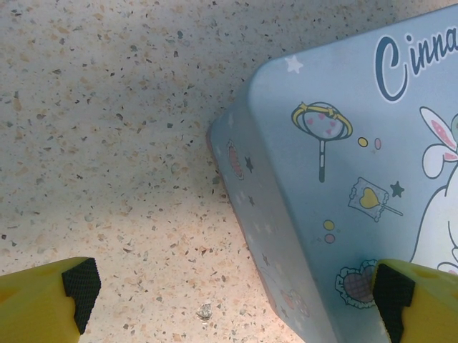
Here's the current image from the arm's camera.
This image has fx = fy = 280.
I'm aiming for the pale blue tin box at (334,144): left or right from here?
right

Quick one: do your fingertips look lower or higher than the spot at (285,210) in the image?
lower

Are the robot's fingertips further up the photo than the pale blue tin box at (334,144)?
no

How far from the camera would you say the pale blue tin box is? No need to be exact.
~4 inches

